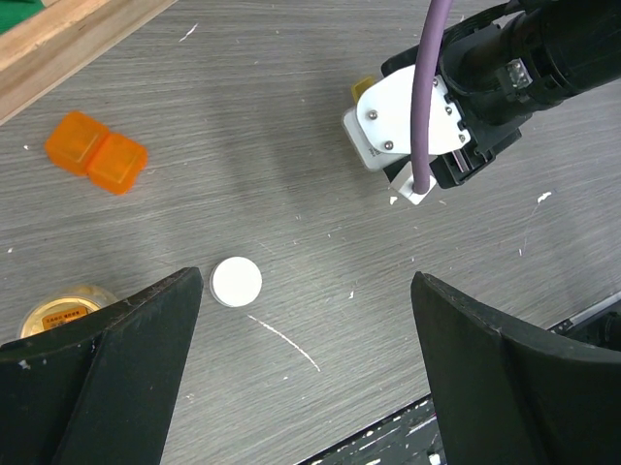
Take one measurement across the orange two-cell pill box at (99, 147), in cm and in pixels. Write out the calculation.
Actual size: about 3.6 cm
Edge pixels: (84, 175), (109, 129)
Size in pixels = sqrt((109 - 84)^2 + (175 - 129)^2) = 52 px
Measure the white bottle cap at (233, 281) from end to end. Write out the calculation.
Actual size: about 3.9 cm
Edge pixels: (211, 281), (261, 281)
Size in pixels = 261 - 211 = 50 px
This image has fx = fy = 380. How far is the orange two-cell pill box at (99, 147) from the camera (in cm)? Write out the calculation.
Distance from the camera = focal length * actual size / size in pixels = 380 * 3.6 / 52 = 26.3 cm
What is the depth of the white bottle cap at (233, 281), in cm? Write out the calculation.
Distance from the camera = focal length * actual size / size in pixels = 380 * 3.9 / 50 = 29.6 cm
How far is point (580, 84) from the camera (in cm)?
20.3
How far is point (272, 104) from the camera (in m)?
0.346
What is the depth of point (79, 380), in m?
0.071
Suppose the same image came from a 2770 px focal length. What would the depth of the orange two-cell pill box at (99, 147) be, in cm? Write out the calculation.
Distance from the camera = focal length * actual size / size in pixels = 2770 * 3.6 / 52 = 191.8 cm
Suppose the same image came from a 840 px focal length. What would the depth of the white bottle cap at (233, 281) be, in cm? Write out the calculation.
Distance from the camera = focal length * actual size / size in pixels = 840 * 3.9 / 50 = 65.5 cm
